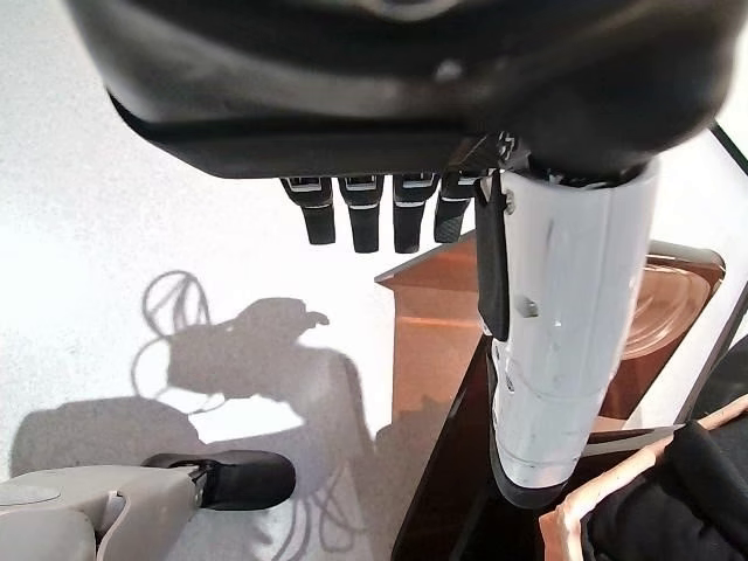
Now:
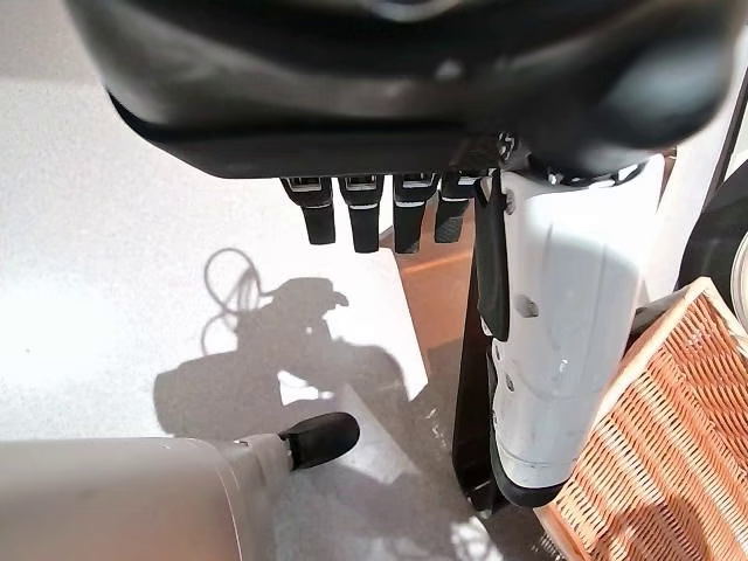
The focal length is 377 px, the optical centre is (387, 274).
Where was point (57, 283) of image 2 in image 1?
[30, 204]
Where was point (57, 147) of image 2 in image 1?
[96, 79]
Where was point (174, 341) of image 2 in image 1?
[127, 309]
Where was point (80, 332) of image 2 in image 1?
[28, 263]
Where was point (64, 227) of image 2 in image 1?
[66, 153]
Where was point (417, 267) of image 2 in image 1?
[415, 319]
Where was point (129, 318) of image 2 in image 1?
[89, 267]
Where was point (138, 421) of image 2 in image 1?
[45, 385]
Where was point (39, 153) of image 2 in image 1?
[75, 77]
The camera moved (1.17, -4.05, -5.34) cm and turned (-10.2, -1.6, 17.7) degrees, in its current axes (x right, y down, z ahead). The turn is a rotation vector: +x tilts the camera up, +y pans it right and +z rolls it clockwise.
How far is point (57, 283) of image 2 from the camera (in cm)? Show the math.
Same point in image 1: (30, 204)
Lens distortion: small
With the camera's turn undone = (30, 204) rotated by (10.2, 1.6, -17.7) degrees = (27, 248)
Disparity in y = 248 - 283 = -35 px
Pixels from centre = 248 - 274 = -26 px
Depth = (focal length · move down - pixels from centre · move ahead) / disparity = (377 · (-4.05) - (-26) · (-5.34)) / (-35) = (-1526.85 - 138.84) / (-35) = -1665.69 / (-35) = 47.6 cm
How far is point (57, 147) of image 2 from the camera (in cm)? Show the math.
Same point in image 1: (96, 79)
Lens distortion: small
With the camera's turn undone = (96, 79) rotated by (10.2, 1.6, -17.7) degrees = (28, 101)
Disparity in y = 101 - 147 = -46 px
Pixels from centre = 101 - 274 = -173 px
Depth = (focal length · move down - pixels from centre · move ahead) / disparity = (377 · (-4.05) - (-173) · (-5.34)) / (-46) = (-1526.85 - 923.82) / (-46) = -2450.67 / (-46) = 53.3 cm
